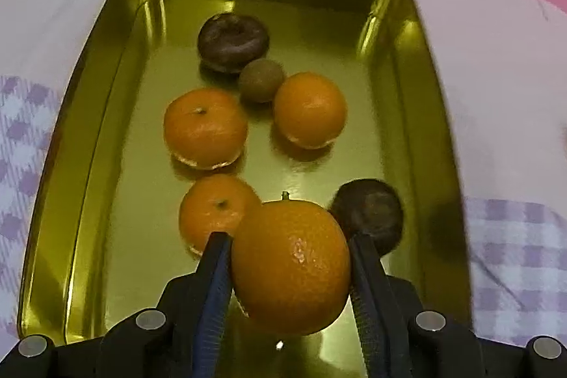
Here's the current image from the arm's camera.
true distance the orange @ 292,270 to the dark fruit @ 368,205 (inches) ... 3.7
closest between the orange @ 292,270 and the dark fruit @ 368,205 ... orange
grip width for the orange @ 292,270 (inches) ... 1.2
